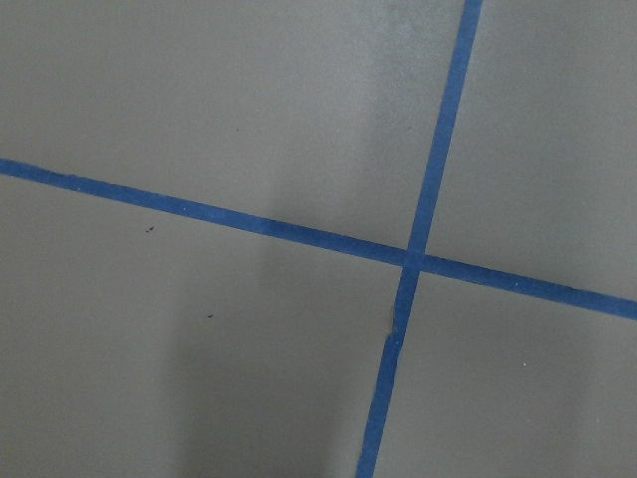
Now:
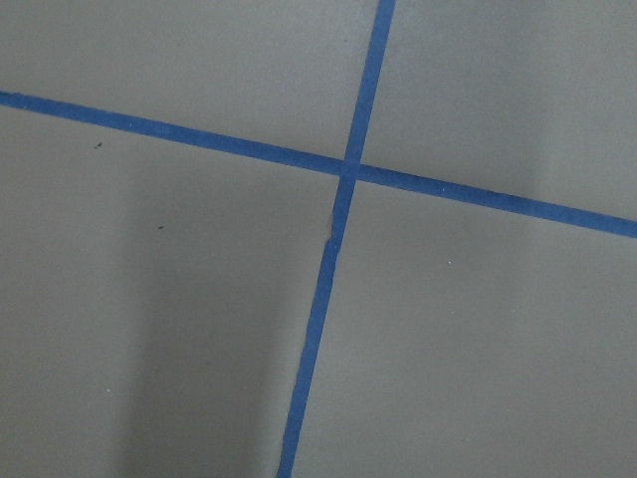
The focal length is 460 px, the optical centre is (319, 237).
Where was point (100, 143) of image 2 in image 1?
[152, 227]
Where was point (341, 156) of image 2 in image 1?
[405, 246]
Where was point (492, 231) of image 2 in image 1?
[570, 331]
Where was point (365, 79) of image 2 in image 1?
[430, 166]
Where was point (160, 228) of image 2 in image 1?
[210, 317]
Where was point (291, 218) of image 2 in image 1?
[349, 311]
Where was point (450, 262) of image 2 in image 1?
[524, 364]
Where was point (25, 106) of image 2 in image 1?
[78, 187]
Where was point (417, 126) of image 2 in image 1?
[486, 217]
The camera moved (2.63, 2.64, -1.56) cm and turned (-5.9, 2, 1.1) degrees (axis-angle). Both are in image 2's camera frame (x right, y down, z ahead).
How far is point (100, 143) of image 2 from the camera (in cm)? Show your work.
Same point in image 1: (152, 227)
Lens distortion: small
With the camera's turn undone = (152, 227) rotated by (5.9, -2, -1.1) degrees = (132, 182)
Parallax in y = 182 - 143 = 39 px
Pixels from centre = 182 - 237 = -55 px
Depth = (focal length · move down - pixels from centre · move ahead) / parallax = (460 · 2.64 - (-55) · (-1.56)) / 39 = (1214.4 - 85.8) / 39 = 1128.6 / 39 = 28.9 cm
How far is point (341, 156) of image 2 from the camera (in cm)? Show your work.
Same point in image 1: (405, 246)
Lens distortion: small
With the camera's turn undone = (405, 246) rotated by (5.9, -2, -1.1) degrees = (388, 197)
Parallax in x = 388 - 341 = 47 px
Pixels from centre = 388 - 319 = 69 px
Depth = (focal length · move right - pixels from centre · move ahead) / parallax = (460 · 2.63 - 69 · (-1.56)) / 47 = (1209.8 - (-107.64)) / 47 = 1317.44 / 47 = 28.0 cm
